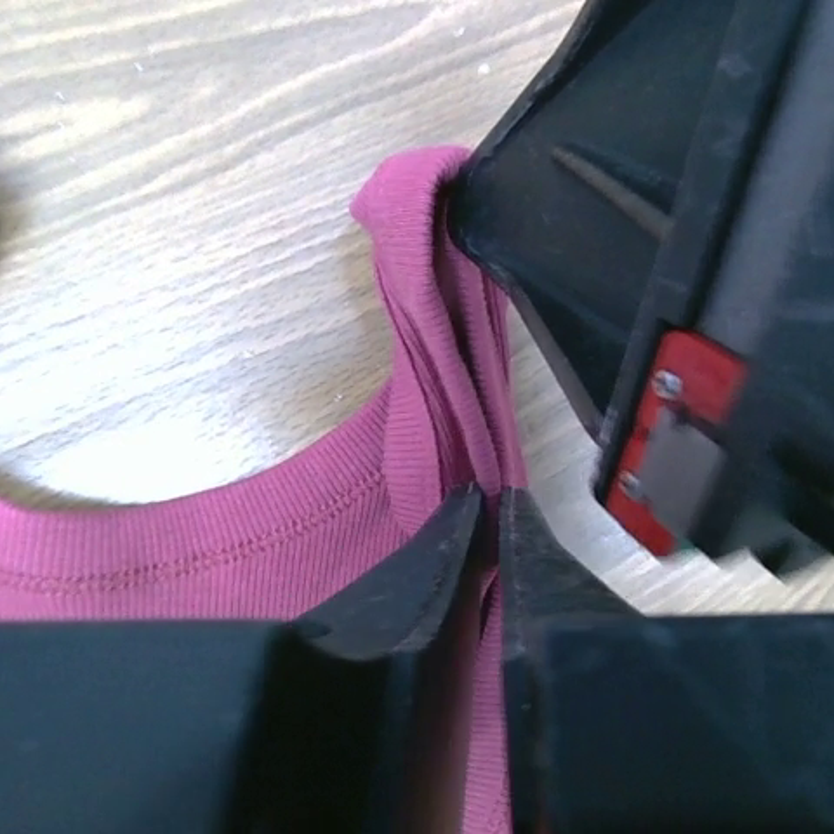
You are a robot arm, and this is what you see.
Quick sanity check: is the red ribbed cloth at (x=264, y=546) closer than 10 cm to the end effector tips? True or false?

true

